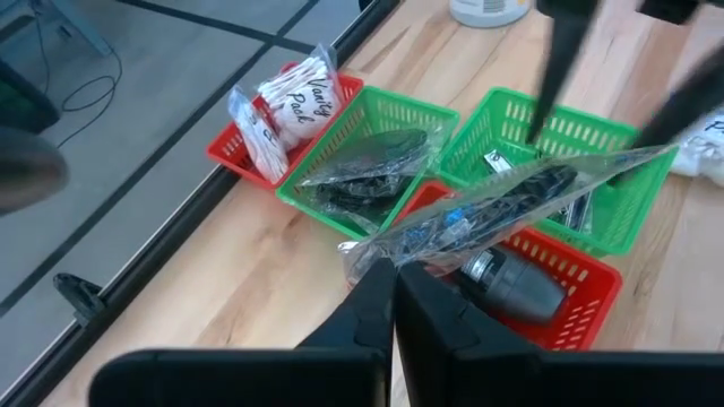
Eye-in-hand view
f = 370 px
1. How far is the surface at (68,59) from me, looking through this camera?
Maybe 258.4 cm.
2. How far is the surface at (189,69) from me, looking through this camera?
Maybe 219.7 cm.
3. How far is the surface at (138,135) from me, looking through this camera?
Maybe 199.2 cm.
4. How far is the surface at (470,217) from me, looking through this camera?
Maybe 11.9 cm.
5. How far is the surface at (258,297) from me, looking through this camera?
Maybe 34.6 cm.
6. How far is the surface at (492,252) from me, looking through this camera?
Maybe 27.8 cm.
